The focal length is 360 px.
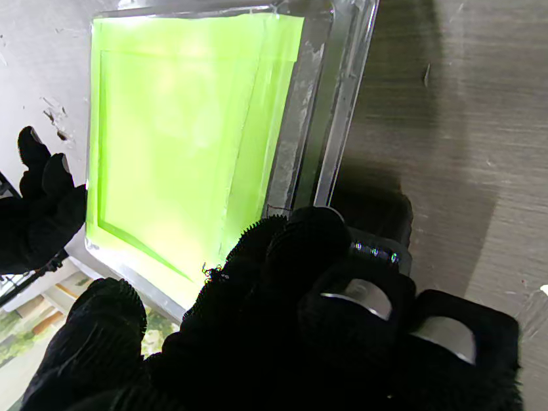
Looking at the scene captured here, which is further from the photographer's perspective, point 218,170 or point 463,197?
point 463,197

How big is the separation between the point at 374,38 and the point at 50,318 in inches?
37.90

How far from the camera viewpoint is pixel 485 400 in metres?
0.081

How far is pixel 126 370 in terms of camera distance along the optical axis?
87 mm

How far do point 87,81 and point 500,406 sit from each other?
1.052ft

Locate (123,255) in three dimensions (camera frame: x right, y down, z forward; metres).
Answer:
(-0.095, 0.031, 0.212)

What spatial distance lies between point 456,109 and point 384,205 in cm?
5.3

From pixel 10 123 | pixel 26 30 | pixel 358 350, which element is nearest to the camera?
pixel 358 350

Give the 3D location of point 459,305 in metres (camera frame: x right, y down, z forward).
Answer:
(0.044, 0.024, 0.095)

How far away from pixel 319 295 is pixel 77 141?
1.260 ft

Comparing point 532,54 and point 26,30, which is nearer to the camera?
point 532,54

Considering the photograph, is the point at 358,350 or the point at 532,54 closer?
the point at 358,350

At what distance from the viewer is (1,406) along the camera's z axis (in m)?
0.599

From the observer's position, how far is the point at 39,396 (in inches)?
3.08

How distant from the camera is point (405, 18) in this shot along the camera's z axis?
13.8 centimetres

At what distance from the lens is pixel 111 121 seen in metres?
0.174

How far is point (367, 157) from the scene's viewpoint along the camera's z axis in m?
0.185

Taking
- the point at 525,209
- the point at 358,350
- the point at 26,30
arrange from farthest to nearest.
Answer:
the point at 26,30 → the point at 525,209 → the point at 358,350

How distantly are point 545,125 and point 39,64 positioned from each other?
0.374 meters

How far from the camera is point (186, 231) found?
0.549 feet

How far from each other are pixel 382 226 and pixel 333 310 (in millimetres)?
94

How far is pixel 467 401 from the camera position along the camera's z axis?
80 millimetres

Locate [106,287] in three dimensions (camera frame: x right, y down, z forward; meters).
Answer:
(-0.058, 0.029, 0.116)
